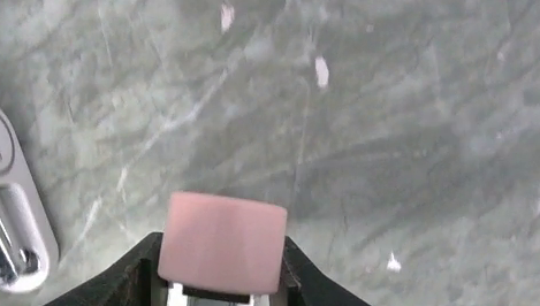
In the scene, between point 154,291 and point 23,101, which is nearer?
point 154,291

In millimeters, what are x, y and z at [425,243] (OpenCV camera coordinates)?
(50, 30, 164)

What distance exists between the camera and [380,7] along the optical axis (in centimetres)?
14.5

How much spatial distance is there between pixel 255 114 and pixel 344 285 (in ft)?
0.216

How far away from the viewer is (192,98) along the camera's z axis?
154 mm

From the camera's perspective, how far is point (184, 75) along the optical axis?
152mm

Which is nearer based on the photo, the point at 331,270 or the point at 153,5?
the point at 153,5

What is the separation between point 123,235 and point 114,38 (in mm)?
65

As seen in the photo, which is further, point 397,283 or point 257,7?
point 397,283

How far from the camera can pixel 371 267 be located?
16.7 cm

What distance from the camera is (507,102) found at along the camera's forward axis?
0.497ft

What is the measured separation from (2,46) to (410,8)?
12.2 centimetres

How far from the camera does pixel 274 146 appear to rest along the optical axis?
15.7 centimetres

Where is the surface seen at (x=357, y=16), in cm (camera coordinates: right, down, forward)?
(2.5, -3.9, 14.6)

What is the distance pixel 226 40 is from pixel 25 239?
92 millimetres

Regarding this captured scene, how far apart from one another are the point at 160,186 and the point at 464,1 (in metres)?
0.106

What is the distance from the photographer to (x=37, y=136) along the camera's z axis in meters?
0.159

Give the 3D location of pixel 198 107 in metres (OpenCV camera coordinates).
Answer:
(-0.022, -0.014, 0.155)

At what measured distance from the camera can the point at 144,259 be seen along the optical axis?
124 millimetres

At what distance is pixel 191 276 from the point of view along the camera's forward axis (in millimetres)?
123

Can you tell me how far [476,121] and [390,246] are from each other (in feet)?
0.154
